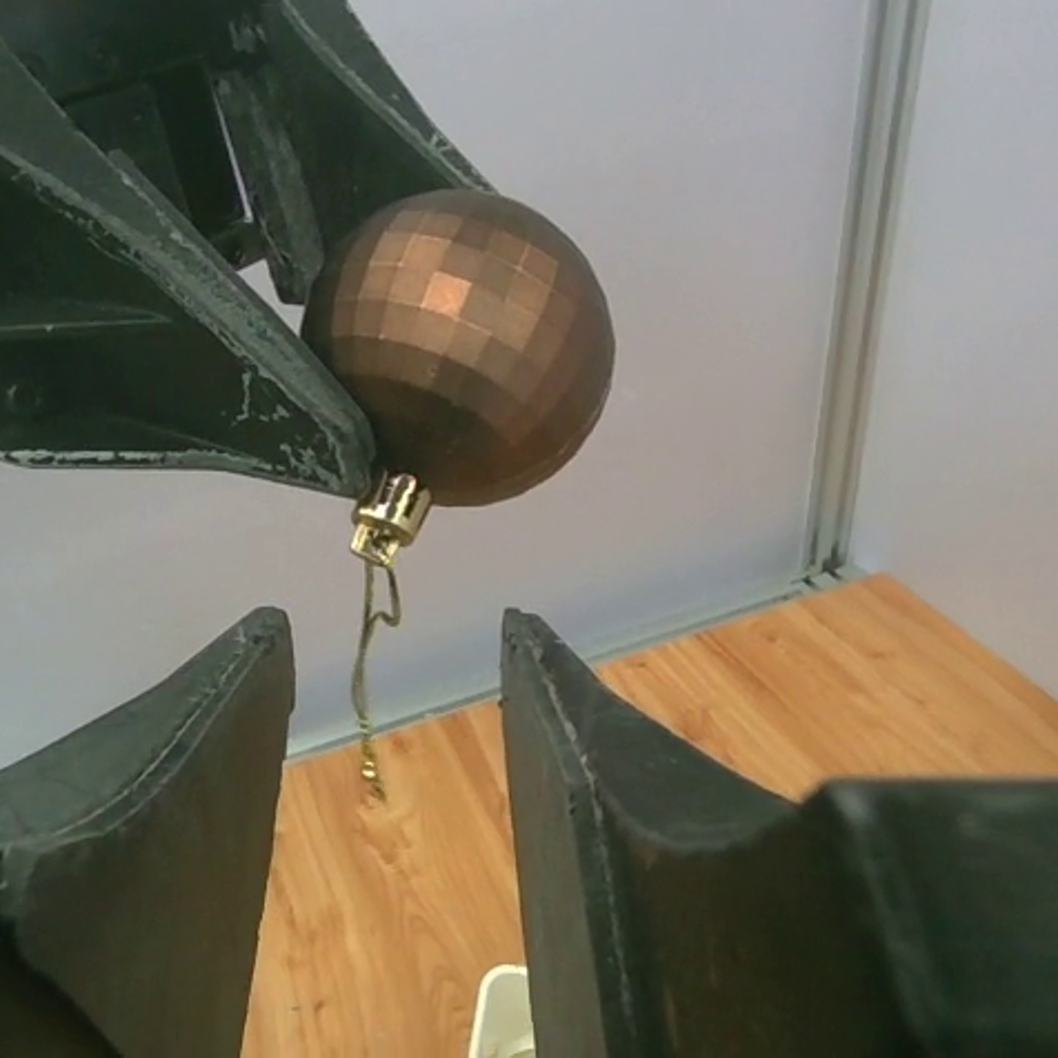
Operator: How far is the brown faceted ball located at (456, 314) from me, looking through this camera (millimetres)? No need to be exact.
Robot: 127
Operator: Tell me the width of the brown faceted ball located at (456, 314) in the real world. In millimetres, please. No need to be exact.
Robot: 38
